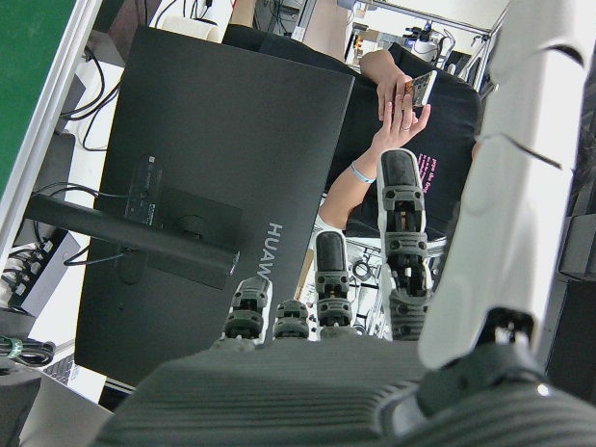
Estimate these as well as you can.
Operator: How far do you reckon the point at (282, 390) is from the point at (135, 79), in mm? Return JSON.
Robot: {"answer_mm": 629}
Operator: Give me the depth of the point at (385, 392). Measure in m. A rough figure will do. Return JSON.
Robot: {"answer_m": 0.08}
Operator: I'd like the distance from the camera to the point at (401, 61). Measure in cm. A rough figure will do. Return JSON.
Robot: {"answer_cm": 128}
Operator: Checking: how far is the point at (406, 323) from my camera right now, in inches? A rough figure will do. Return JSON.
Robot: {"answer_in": 7}
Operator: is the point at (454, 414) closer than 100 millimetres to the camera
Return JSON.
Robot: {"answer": true}
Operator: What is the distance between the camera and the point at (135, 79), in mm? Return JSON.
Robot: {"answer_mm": 624}
